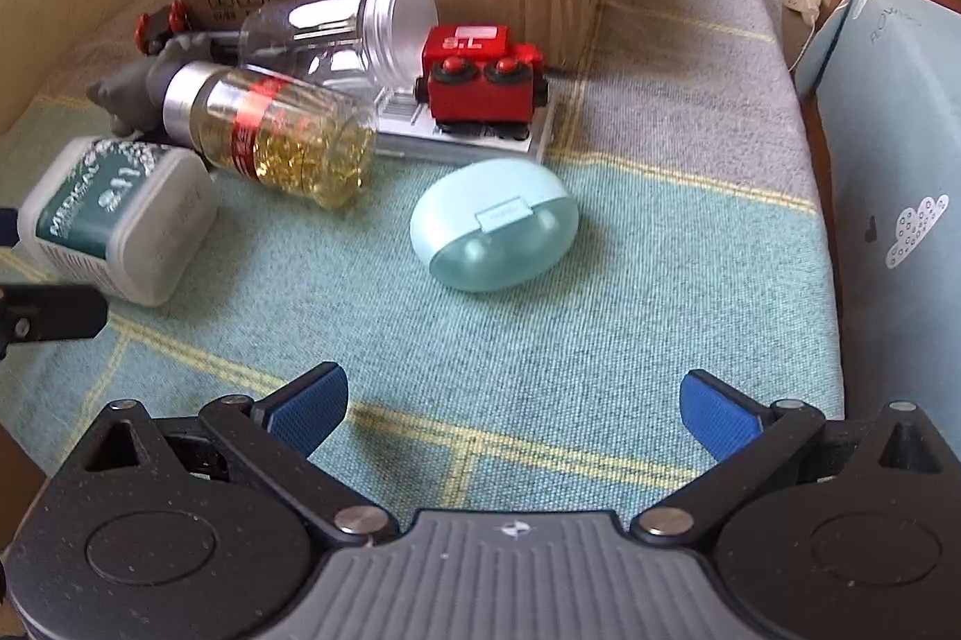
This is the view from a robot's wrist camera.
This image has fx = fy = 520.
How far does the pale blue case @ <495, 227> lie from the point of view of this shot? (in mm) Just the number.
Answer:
167
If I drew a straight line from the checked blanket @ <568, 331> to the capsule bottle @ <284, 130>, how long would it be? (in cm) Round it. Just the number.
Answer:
12
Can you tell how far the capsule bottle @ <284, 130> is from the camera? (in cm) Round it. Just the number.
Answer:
17
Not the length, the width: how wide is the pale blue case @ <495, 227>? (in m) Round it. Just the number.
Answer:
0.06
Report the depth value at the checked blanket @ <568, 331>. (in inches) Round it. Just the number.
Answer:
7
